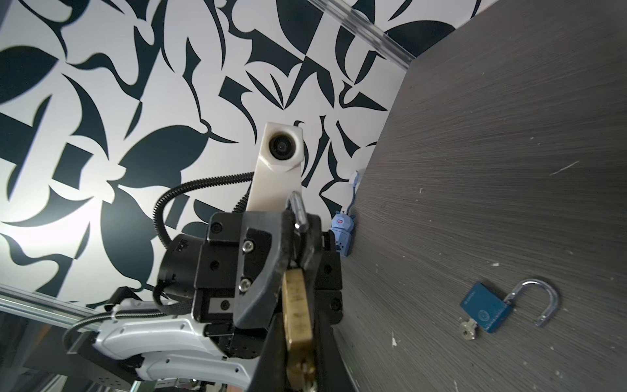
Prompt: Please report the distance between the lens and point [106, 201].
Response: Maybe 57.9 cm.

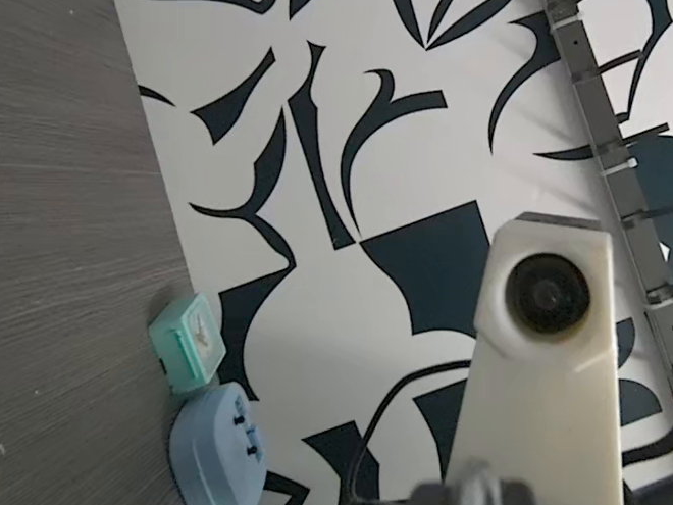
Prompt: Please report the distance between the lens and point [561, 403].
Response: Maybe 17.9 cm.

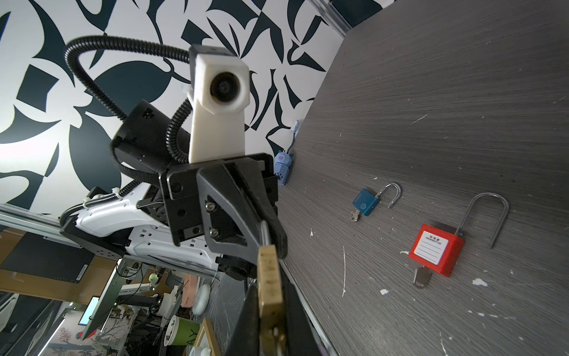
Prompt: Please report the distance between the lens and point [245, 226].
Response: Maybe 11.5 cm.

